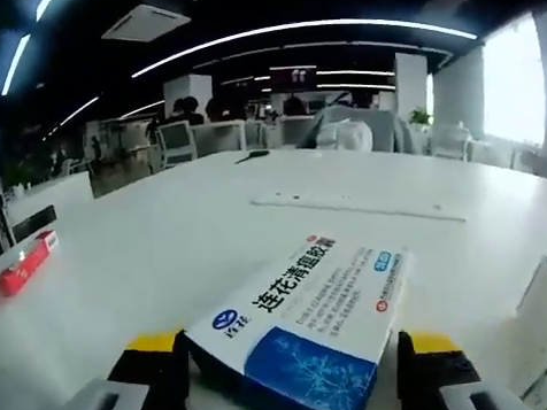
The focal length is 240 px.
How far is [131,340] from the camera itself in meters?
0.12

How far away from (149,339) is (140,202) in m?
0.40

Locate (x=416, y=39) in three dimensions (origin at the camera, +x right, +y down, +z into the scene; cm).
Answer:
(272.2, -341.8, 341.2)

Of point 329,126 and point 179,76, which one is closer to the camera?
point 329,126

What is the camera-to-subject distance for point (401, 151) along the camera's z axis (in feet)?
3.82

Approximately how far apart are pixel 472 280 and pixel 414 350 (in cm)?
12.2

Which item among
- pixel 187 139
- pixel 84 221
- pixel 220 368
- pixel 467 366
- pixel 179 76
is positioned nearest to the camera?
pixel 467 366

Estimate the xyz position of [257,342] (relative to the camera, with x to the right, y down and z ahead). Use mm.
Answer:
(-7, 55, 87)

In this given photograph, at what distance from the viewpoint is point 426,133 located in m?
2.68

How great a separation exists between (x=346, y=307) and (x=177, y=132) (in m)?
2.75

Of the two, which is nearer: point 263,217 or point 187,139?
point 263,217

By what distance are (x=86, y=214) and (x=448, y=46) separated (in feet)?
18.93

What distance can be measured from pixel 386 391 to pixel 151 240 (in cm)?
27.1

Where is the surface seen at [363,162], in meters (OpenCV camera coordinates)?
(0.235, -0.115, 0.607)

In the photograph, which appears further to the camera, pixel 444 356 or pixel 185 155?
pixel 185 155

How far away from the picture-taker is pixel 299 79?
2.90 m

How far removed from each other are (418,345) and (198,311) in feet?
0.44

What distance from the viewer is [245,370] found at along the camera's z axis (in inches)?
2.94

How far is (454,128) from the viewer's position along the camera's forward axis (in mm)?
2373

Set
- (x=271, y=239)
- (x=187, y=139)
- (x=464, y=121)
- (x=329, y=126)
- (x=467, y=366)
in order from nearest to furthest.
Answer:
1. (x=467, y=366)
2. (x=271, y=239)
3. (x=329, y=126)
4. (x=187, y=139)
5. (x=464, y=121)

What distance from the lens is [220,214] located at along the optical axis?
0.32m

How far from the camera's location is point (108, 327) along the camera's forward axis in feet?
0.42

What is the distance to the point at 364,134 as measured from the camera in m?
1.14
